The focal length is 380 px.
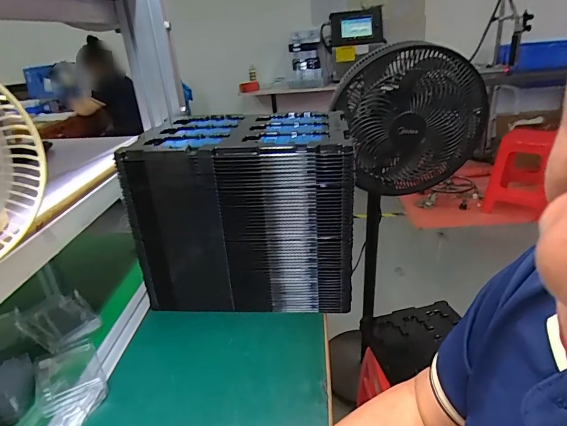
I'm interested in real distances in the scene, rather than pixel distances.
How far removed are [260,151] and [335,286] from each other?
240 millimetres

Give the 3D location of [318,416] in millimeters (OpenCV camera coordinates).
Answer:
(42, 241, 448)

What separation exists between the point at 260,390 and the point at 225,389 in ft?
0.146

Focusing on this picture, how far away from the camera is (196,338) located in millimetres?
570

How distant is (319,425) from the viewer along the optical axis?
44.1 centimetres

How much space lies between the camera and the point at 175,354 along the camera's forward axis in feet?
1.761

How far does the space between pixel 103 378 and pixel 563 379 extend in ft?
1.663

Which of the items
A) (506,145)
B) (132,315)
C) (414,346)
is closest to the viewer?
(132,315)

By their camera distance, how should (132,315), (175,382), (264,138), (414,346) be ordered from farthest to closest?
(414,346)
(132,315)
(264,138)
(175,382)

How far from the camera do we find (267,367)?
20.45 inches

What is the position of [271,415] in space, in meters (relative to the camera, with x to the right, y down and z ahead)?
(-0.015, 0.245, 0.458)

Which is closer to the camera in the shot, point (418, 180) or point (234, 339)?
point (234, 339)

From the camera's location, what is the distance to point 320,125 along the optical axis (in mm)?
605

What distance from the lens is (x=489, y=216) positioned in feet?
7.479

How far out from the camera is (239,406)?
471 millimetres

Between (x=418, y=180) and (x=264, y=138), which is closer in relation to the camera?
(x=264, y=138)

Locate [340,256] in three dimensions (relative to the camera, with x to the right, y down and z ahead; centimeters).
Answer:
(8.5, 6.4, 56.3)

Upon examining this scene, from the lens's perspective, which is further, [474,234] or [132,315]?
[474,234]

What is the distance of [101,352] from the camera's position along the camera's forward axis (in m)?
0.550

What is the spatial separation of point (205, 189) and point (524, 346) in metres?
0.407

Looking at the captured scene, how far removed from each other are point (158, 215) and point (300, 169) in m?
0.222

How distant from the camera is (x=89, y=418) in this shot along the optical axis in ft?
1.492

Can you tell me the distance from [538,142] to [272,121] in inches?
79.59
